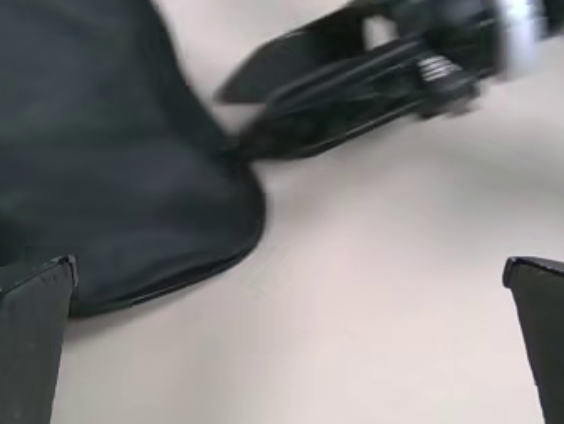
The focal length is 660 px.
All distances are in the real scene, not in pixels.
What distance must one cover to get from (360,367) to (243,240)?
0.068 metres

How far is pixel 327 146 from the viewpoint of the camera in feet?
0.895

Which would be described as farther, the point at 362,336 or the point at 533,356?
the point at 362,336

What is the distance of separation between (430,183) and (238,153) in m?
0.091

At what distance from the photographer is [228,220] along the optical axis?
0.881 ft

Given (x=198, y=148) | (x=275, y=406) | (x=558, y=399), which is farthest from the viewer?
(x=198, y=148)

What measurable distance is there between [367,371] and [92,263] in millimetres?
107

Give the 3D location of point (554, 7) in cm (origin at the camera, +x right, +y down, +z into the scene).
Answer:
(10.3, -7.8, 25.6)

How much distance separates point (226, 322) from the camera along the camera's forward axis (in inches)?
9.40

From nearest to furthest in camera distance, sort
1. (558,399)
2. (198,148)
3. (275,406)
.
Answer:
(558,399) < (275,406) < (198,148)

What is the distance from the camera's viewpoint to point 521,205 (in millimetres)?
311

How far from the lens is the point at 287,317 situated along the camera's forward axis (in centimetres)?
24.5

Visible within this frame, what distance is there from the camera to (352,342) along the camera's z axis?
0.798 ft

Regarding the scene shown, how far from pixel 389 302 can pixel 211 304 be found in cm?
7.0

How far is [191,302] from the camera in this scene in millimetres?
242

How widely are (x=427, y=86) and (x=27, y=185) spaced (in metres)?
0.160

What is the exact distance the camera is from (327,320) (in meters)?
0.248

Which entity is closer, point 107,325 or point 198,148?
point 107,325

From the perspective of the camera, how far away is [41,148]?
271mm

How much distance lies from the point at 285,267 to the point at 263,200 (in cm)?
3.4

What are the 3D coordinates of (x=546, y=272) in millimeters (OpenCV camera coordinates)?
(38, 9, 98)

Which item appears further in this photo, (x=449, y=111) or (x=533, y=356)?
(x=449, y=111)

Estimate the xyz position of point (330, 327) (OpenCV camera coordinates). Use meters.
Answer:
(0.018, 0.043, 0.246)
